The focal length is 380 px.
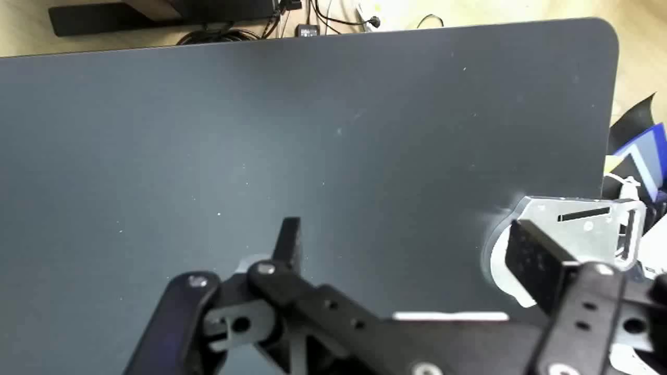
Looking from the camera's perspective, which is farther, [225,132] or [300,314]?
[225,132]

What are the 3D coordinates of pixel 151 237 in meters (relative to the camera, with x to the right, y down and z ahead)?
(-0.238, 0.062, 0.494)

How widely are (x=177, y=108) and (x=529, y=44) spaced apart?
48.0cm

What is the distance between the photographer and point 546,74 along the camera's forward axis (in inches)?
21.86

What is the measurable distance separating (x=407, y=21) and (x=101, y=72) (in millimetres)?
1100

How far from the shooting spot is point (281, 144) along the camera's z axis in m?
0.498

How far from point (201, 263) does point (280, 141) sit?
7.72 inches

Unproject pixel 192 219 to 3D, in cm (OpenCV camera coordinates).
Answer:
(-18.7, 3.9, 49.9)

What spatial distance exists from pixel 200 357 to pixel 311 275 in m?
0.477

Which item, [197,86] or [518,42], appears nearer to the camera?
[197,86]

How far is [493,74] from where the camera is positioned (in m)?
0.537

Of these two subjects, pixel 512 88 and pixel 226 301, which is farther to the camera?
pixel 512 88

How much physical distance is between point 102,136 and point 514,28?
550 mm

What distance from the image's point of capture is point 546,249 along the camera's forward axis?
0.131 m

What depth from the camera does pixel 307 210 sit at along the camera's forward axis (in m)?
0.529

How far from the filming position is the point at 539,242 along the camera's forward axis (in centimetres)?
13.5

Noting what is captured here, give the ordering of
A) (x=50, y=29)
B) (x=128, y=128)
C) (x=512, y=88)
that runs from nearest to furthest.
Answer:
(x=128, y=128) → (x=512, y=88) → (x=50, y=29)

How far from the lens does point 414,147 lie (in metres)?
0.539

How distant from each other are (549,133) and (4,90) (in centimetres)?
70.7

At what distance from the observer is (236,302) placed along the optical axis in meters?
0.109

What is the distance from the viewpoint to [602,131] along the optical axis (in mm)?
604

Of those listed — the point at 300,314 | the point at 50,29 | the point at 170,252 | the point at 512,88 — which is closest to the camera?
the point at 300,314

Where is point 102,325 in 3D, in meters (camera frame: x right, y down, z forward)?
(-0.312, 0.182, 0.511)
